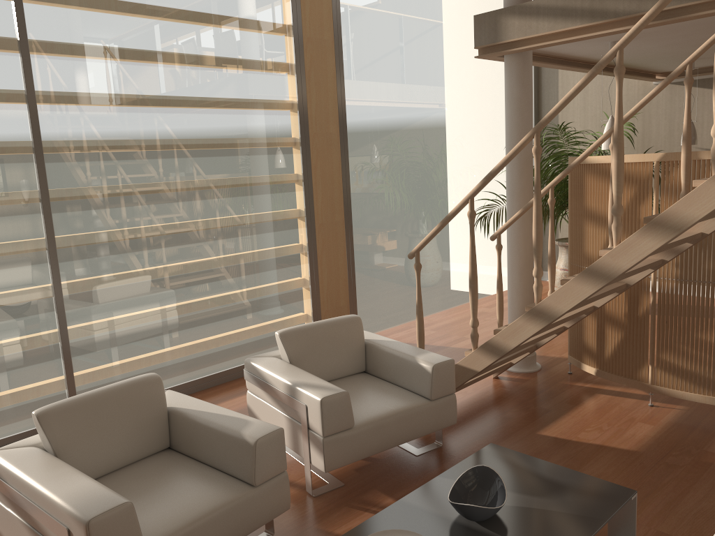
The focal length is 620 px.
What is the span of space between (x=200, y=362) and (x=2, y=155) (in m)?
1.99

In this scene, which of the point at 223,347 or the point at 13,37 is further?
the point at 223,347

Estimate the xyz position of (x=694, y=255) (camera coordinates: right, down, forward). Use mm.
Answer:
(2035, -74, 3740)

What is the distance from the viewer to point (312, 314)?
5575 millimetres

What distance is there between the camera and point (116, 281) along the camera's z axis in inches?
169

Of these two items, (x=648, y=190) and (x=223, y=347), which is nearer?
(x=648, y=190)

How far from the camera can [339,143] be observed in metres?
5.64

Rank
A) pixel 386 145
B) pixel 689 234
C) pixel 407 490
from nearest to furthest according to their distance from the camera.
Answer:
pixel 407 490, pixel 689 234, pixel 386 145

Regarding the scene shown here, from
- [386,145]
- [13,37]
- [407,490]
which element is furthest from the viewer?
[386,145]

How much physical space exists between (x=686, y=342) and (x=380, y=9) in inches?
158

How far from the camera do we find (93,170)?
412 cm

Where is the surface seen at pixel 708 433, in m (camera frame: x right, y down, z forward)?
(2.07, 0.97, 3.65)

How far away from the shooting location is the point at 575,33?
407cm

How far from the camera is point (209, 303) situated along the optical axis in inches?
190

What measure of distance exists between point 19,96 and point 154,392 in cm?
216

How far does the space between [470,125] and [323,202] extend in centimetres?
241

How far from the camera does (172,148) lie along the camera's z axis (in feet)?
14.8

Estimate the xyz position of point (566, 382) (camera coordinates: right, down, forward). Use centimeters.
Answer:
(155, 85, 459)

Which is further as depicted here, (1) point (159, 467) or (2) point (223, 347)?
(2) point (223, 347)

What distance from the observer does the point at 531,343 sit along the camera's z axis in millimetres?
3949

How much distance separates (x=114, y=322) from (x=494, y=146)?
4.91 meters

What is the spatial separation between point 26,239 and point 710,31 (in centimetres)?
491

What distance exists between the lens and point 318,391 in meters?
3.06
